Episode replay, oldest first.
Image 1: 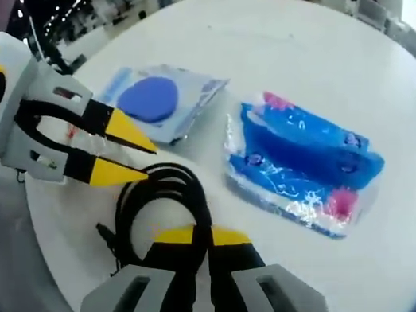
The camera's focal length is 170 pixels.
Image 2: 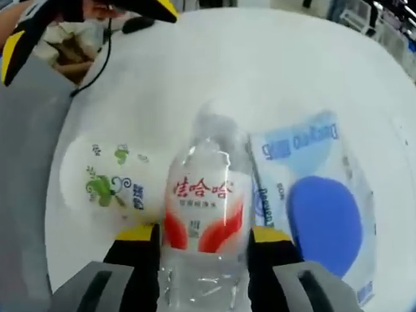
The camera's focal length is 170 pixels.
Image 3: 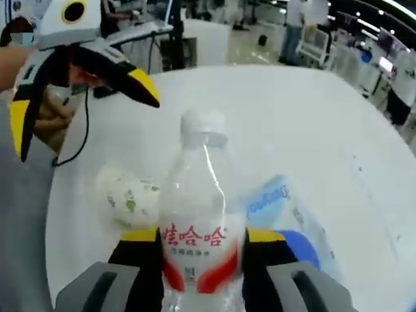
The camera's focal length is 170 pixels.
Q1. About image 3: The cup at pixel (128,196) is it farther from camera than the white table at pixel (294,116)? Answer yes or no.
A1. No

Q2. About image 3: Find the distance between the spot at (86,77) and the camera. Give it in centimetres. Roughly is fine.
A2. 17 centimeters

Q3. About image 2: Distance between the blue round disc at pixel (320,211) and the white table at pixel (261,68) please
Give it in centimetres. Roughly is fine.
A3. 20 centimeters

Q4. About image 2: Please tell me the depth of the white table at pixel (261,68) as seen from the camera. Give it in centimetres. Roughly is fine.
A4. 21 centimeters

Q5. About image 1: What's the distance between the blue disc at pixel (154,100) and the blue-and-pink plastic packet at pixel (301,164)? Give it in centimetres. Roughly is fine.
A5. 19 centimeters

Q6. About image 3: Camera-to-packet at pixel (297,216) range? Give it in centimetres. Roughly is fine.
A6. 19 centimeters

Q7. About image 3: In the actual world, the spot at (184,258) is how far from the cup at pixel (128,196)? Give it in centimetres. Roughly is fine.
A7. 10 centimeters

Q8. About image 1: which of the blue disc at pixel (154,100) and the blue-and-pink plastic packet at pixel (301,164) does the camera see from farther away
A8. The blue disc

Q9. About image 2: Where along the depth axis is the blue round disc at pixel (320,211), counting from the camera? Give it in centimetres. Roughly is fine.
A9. 12 centimeters

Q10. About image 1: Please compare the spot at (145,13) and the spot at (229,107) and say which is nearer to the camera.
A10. The spot at (229,107)

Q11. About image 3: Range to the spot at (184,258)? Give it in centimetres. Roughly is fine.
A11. 7 centimeters

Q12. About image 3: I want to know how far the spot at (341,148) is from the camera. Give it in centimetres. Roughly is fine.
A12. 29 centimeters

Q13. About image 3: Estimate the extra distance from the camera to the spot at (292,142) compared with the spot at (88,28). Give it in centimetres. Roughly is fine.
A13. 18 centimeters

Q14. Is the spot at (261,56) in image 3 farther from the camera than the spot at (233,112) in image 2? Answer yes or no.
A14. Yes

